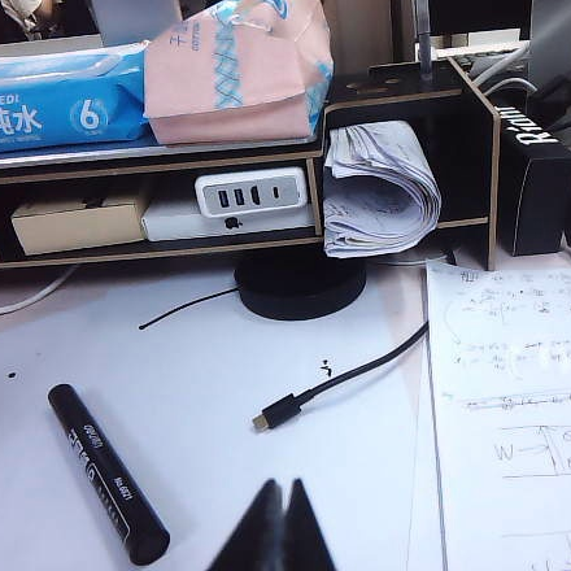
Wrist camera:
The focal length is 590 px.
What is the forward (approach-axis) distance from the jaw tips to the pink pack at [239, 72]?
32.4 centimetres.

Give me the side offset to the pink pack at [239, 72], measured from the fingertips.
Left 6.5 centimetres.

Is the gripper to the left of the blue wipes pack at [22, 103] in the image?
No.

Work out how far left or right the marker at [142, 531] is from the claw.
Left 8.0 centimetres.

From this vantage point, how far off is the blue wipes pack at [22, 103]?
39.4 centimetres.

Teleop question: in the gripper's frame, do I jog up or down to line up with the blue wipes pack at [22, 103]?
Down.

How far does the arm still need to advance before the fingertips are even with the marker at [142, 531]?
9.2 centimetres.

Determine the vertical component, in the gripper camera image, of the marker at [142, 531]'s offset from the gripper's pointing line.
Down 15.2 centimetres.

